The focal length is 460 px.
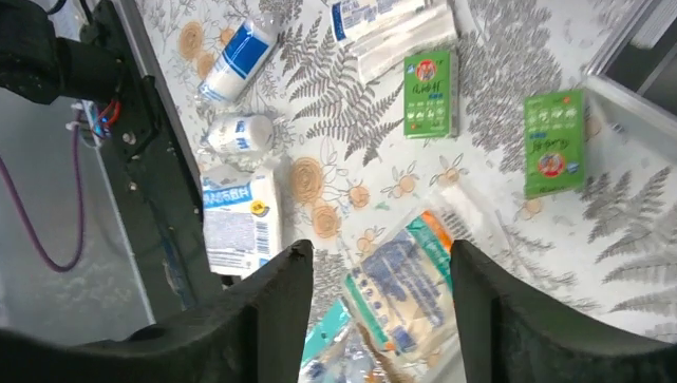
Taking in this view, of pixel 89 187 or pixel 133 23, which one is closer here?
pixel 133 23

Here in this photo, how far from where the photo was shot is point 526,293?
94 mm

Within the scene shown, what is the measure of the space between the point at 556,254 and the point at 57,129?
655 millimetres

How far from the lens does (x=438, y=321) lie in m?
0.311

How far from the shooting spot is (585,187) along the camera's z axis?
269mm

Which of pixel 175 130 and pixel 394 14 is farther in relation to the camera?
pixel 175 130

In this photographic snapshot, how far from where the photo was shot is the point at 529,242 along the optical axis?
288 millimetres

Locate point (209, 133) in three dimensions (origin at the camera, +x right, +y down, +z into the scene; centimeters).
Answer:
(-11.5, -5.2, 42.6)

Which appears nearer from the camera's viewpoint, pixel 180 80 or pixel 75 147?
pixel 180 80

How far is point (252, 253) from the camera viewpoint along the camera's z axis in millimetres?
413

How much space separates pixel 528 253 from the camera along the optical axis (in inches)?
11.35

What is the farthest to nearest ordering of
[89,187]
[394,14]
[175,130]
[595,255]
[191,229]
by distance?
[89,187]
[175,130]
[191,229]
[394,14]
[595,255]

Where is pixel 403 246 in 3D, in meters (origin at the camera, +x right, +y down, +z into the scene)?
(0.049, 0.041, 0.336)

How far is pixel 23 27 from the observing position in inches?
17.83

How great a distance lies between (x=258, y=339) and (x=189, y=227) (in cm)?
42.6

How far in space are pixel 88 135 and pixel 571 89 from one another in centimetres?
56.9

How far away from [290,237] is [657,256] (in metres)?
0.278

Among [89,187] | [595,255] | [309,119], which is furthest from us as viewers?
[89,187]

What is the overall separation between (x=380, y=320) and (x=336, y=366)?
6.7 centimetres

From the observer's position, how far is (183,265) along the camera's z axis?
0.492 meters

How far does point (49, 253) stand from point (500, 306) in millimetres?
722

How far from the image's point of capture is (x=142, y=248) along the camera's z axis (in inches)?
21.01

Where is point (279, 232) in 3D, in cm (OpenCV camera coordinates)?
(-4.9, 3.5, 39.5)
